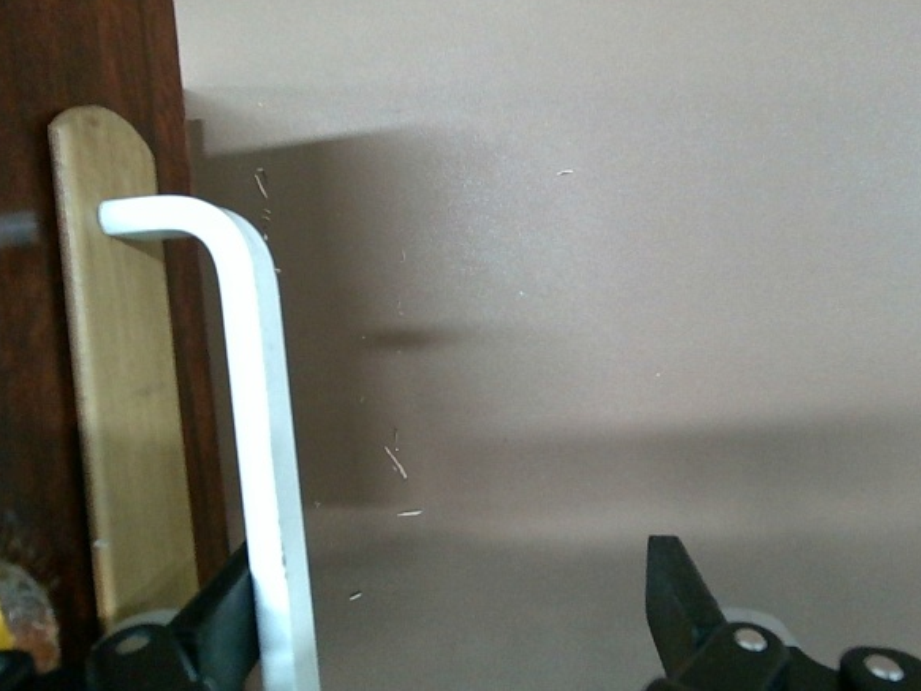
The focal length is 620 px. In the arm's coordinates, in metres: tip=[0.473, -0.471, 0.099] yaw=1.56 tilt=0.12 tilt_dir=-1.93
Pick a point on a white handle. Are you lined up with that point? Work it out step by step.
White handle: at (155, 217)
Going straight down, the gripper lands at: (510, 446)
Error right in the image ≈ -0.059 m
Error up in the image ≈ 0.086 m
Image right, in the arm's axes = (cos(yaw), sin(yaw)) = (cos(1.56), sin(1.56)) = (0.011, 1.000)
Image up, in the arm's axes = (-sin(yaw), cos(yaw)) = (-1.000, 0.011)
Move = error right * image right + error up * image up = -0.059 * (0.011, 1.000) + 0.086 * (-1.000, 0.011) = (-0.087, -0.058) m
Target = tip + move = (0.473, -0.471) + (-0.087, -0.058) = (0.386, -0.529) m
Distance to move = sqrt((-0.087)^2 + (-0.058)^2) = 0.105 m
Lined up (within 0.02 m)? 0.105 >= 0.02, so no
